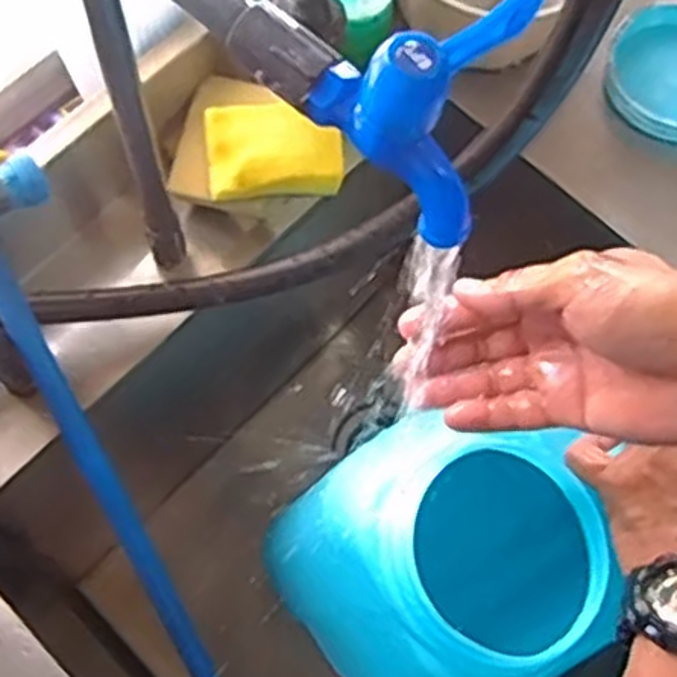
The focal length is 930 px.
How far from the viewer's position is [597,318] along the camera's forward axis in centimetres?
40.7

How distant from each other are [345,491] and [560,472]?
0.123 meters

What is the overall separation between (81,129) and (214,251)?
14.8cm

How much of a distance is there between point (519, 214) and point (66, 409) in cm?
38.3

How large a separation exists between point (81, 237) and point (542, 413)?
1.368 feet

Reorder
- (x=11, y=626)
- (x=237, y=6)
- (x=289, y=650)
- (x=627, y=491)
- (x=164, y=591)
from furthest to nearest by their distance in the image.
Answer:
1. (x=289, y=650)
2. (x=164, y=591)
3. (x=11, y=626)
4. (x=627, y=491)
5. (x=237, y=6)

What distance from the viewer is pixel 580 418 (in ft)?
1.494

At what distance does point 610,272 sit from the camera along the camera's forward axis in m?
0.417

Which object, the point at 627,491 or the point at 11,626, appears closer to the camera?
the point at 627,491

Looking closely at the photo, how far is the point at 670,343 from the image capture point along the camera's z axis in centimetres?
39.6

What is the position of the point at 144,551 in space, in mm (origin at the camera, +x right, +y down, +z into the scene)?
(-146, 160, 694)

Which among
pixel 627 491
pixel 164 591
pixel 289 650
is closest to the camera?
pixel 627 491

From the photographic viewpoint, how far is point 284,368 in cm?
101.5

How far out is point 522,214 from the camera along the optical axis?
0.754 m

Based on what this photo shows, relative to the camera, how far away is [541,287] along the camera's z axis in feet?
1.418

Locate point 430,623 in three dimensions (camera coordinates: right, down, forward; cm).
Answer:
(4.7, 14.7, 48.5)

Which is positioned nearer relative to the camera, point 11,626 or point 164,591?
point 11,626

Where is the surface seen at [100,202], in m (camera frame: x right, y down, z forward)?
(-0.185, -0.106, 0.714)

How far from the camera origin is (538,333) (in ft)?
1.560

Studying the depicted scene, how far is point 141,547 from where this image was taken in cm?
69.4

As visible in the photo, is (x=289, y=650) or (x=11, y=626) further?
(x=289, y=650)

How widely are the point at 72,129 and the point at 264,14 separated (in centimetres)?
31.7

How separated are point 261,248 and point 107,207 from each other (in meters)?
0.127
